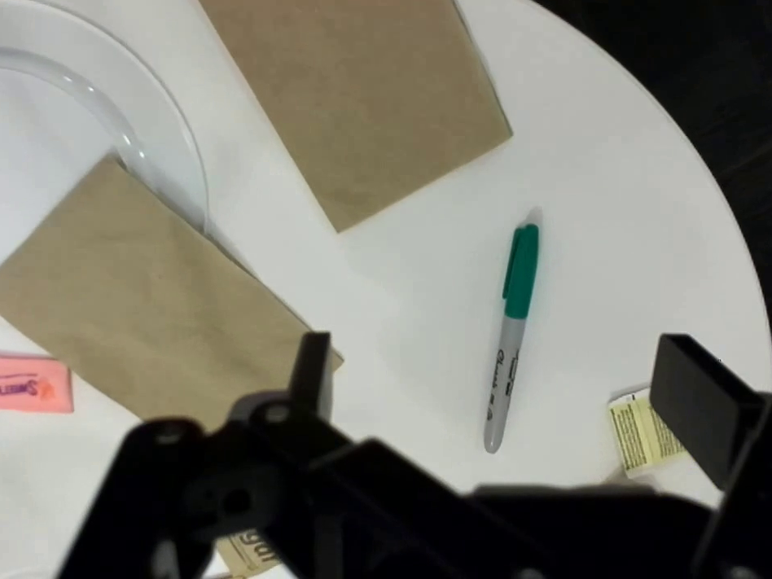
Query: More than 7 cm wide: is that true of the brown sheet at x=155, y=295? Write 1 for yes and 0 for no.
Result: 1
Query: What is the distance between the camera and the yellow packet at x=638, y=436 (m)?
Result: 0.354 m.
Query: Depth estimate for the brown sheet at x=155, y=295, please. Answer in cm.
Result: 31.0 cm.
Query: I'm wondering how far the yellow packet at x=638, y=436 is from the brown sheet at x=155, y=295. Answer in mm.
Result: 285 mm.
